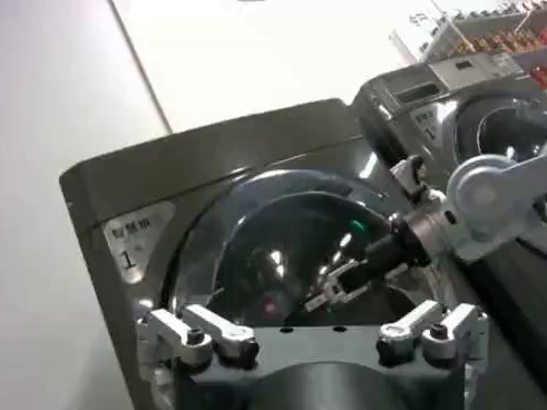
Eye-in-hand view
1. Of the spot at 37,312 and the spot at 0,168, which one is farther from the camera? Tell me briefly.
the spot at 0,168
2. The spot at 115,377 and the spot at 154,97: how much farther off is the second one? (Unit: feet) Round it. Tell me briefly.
2 feet behind.
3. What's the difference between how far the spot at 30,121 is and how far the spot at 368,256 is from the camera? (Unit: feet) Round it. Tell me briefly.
Estimated 4 feet.
